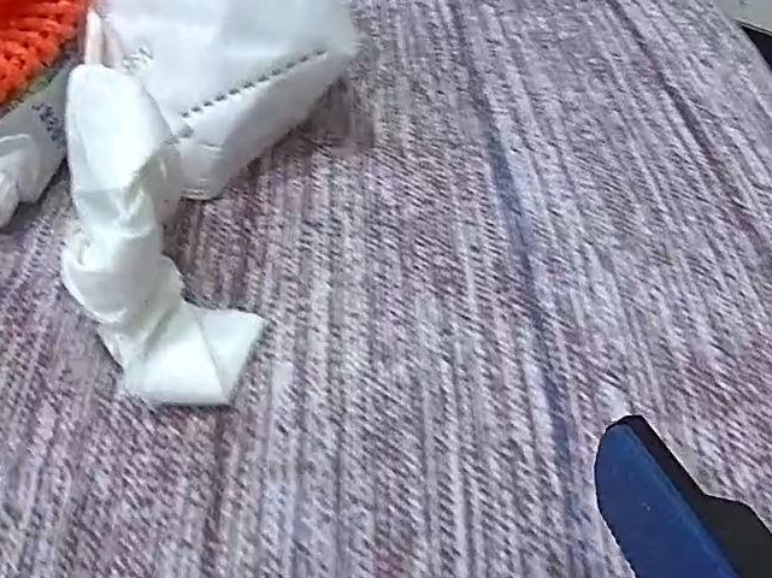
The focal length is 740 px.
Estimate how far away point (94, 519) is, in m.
0.167
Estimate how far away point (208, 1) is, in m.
0.224
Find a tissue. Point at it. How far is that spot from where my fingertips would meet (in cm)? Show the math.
Where the fingertips would meet: pixel (305, 426), depth ≈ 12.9 cm
Tissue: pixel (177, 353), depth ≈ 19.1 cm
Forward = object depth - fingertip depth = 19.1 - 12.9 = 6.2 cm
Right of the fingertips ≈ -3.3 cm
Down from the fingertips ≈ -0.2 cm
Total distance = √(forward² + right² + down²) = √(6.2² + (-3.3)² + (-0.2)²) = 7.0 cm
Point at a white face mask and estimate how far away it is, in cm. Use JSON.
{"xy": [218, 5], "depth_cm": 22.3}
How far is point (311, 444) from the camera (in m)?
0.176
